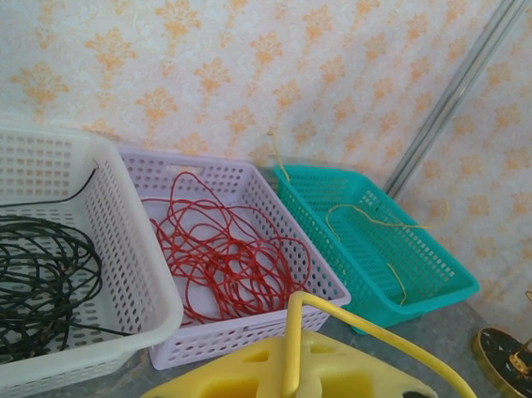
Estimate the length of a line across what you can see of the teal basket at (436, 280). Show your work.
Real size ≈ 34.3 cm
Edge pixels: (278, 167), (429, 311)
Size in pixels = √((429 − 278)² + (311 − 167)²) = 209 px
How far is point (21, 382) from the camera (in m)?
0.244
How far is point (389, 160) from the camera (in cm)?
92.4
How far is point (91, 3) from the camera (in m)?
0.427
